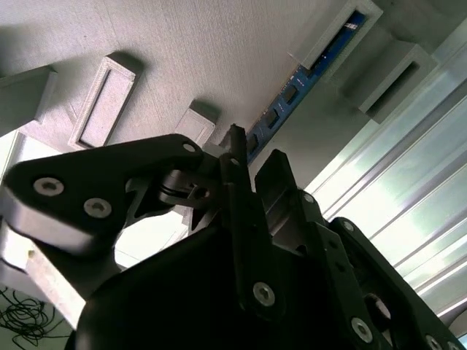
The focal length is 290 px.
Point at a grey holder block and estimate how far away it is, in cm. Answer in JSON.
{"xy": [404, 63], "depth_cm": 12.5}
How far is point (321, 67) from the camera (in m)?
0.13
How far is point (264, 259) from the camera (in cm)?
7.4
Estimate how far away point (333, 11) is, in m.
0.12
